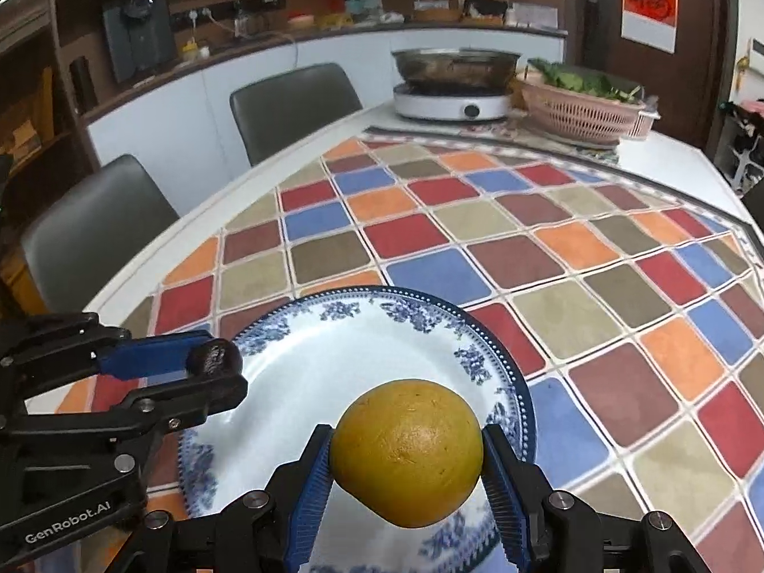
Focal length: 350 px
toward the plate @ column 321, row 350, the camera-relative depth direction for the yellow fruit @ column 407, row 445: farther
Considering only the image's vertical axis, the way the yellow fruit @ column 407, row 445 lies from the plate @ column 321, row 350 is down.
